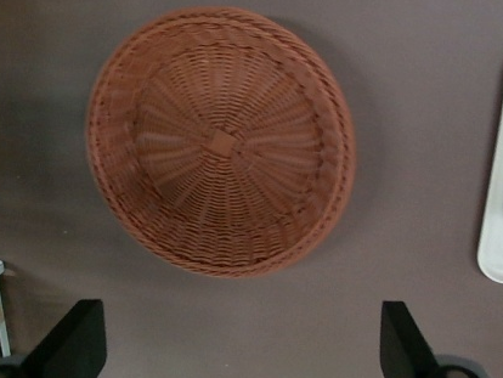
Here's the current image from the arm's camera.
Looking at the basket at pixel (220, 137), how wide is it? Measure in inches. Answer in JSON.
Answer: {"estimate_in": 11.4}
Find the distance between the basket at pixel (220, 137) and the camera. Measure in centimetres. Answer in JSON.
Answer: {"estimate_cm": 53.2}
